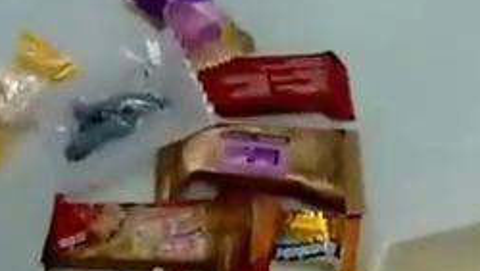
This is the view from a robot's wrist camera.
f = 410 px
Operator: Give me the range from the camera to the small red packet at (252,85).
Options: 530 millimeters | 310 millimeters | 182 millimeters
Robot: 182 millimeters
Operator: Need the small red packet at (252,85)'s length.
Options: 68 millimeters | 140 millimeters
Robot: 68 millimeters
